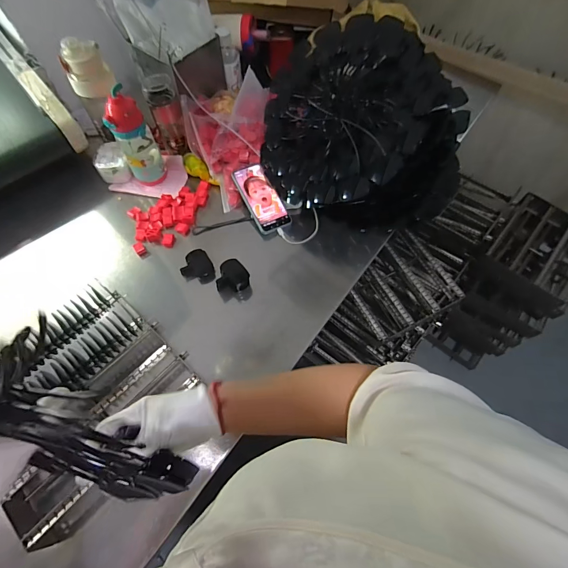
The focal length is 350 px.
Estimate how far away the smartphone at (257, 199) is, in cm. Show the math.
Edge pixels: (245, 167), (277, 229)
Real size across the view ≈ 15.5 cm
Apparent size = sqrt((277 - 245)^2 + (229 - 167)^2) = 70 px
Depth = focal length * real size / apparent size = 350 * 15.5 / 70 = 77.5 cm
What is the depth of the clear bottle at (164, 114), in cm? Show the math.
Edge pixels: (154, 74), (177, 154)
Real size across the view ≈ 18.7 cm
Apparent size = sqrt((177 - 154)^2 + (154 - 74)^2) = 83 px
Depth = focal length * real size / apparent size = 350 * 18.7 / 83 = 78.9 cm
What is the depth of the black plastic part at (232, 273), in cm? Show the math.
Edge pixels: (233, 258), (233, 293)
Real size across the view ≈ 6.9 cm
Apparent size = 293 - 258 = 35 px
Depth = focal length * real size / apparent size = 350 * 6.9 / 35 = 69.0 cm
